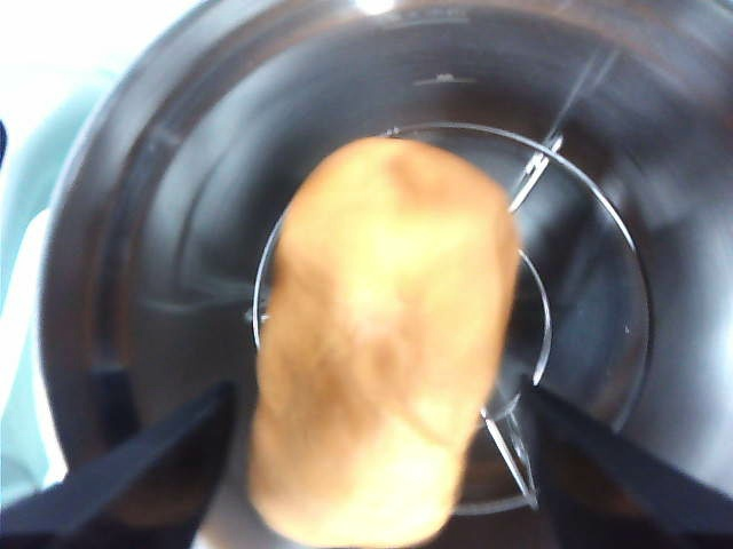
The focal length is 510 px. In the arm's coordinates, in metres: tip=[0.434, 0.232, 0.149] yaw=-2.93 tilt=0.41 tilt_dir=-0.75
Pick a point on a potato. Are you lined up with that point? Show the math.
Potato: at (383, 339)
Where the gripper would land: (379, 396)
Gap right in the image ~ 0.006 m
Gap up in the image ~ 0.019 m
Image right, in the arm's axes = (cos(yaw), sin(yaw)) = (cos(-2.93), sin(-2.93)) = (-0.978, -0.210)
Image up, in the arm's axes = (-sin(yaw), cos(yaw)) = (0.210, -0.978)
Move = gap right * image right + gap up * image up = 0.006 * (-0.978, -0.210) + 0.019 * (0.210, -0.978) = (-0.002, -0.020) m
Goal = tip + move = (0.434, 0.232) + (-0.002, -0.020) = (0.432, 0.212) m
Length of the move = sqrt((-0.002)**2 + (-0.020)**2) = 0.02010 m
Lined up (within 0.02 m)? 0.02010 >= 0.02, so no
